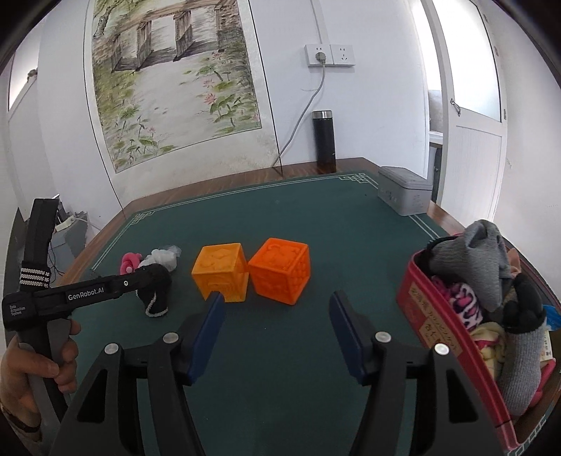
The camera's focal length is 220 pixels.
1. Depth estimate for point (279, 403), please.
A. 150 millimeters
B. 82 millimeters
A.
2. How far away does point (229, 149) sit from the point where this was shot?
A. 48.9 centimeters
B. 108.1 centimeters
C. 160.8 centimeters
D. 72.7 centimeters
D.
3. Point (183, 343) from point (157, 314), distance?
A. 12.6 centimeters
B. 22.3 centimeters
B.
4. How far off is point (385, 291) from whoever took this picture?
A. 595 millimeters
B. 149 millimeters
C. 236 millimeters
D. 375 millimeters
C.
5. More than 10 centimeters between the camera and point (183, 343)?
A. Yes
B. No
B.
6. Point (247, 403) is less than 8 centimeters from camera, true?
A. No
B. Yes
A.
